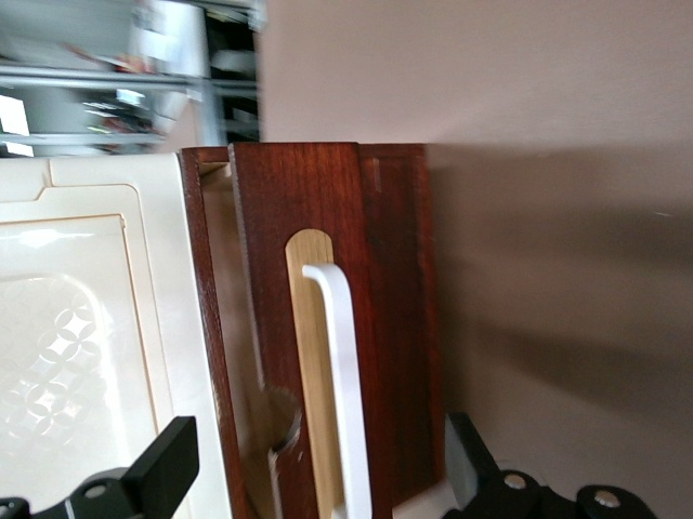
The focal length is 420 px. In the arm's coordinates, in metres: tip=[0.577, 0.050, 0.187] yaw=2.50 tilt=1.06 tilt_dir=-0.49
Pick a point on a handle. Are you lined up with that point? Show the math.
Handle: at (332, 283)
Spot straight below the gripper: (597, 305)
Error right in the picture: about -0.067 m
Error up in the picture: about 0.020 m
Picture right, in the arm's axes = (cos(yaw), sin(yaw)) = (cos(2.50), sin(2.50)) = (-0.801, 0.598)
Picture up, in the arm's axes = (-sin(yaw), cos(yaw)) = (-0.598, -0.801)
Move = error right * picture right + error up * picture up = -0.067 * (-0.801, 0.598) + 0.020 * (-0.598, -0.801) = (0.042, -0.056) m
New position = tip + move = (0.577, 0.050) + (0.042, -0.056) = (0.619, -0.006) m
Length of the move = sqrt(0.042^2 + (-0.056)^2) = 0.070 m
Lined up (within 0.02 m)? 0.070 >= 0.02, so no
